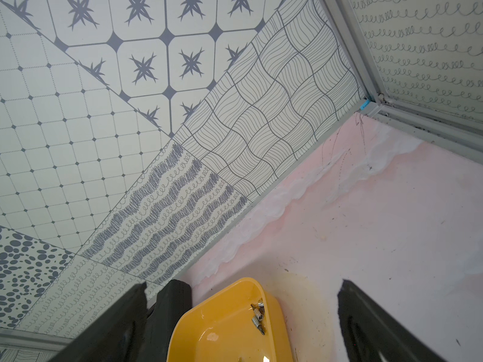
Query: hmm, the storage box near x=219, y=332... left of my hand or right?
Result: left
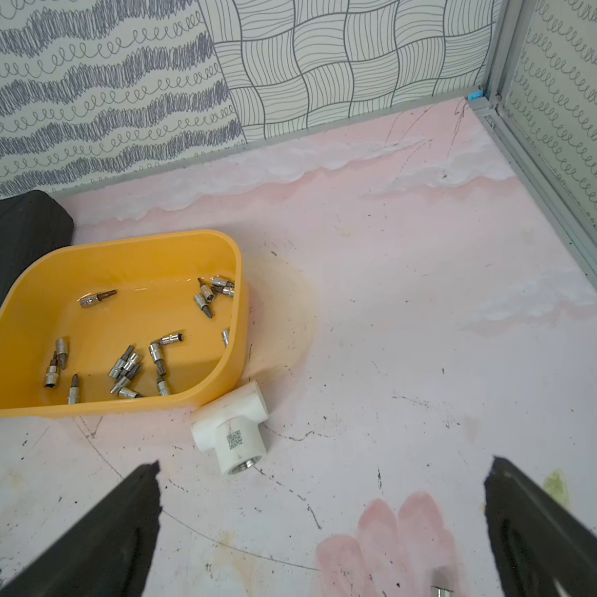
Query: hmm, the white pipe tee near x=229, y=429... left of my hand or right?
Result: left
